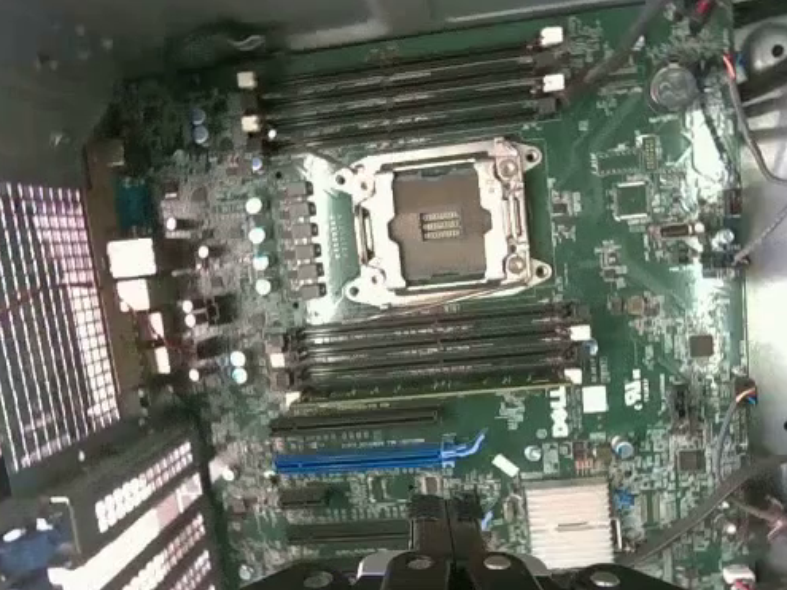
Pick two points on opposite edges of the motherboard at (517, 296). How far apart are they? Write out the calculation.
Physical size ~ 29.6 cm
Opposite edges: (148, 335), (736, 273)
Size in the image = sqrt((736 - 148)**2 + (335 - 273)**2) = 591 px
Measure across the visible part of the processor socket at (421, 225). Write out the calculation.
Physical size ~ 8.4 cm
Opposite edges: (356, 233), (525, 214)
Size in the image = sqrt((525 - 356)**2 + (233 - 214)**2) = 170 px
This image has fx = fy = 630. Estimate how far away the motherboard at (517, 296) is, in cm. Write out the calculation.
Distance = focal length * physical size / size in the image = 630 * 29.6 / 591 = 31.6 cm
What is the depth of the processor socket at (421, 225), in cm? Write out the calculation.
Distance = focal length * physical size / size in the image = 630 * 8.4 / 170 = 31.1 cm
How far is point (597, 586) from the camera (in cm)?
10.1
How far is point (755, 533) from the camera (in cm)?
31.6
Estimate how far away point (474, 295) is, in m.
0.313
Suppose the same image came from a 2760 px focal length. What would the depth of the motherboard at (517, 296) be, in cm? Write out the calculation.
Distance = focal length * physical size / size in the image = 2760 * 29.6 / 591 = 138.2 cm
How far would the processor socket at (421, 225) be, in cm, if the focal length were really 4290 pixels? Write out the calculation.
Distance = focal length * physical size / size in the image = 4290 * 8.4 / 170 = 212.0 cm
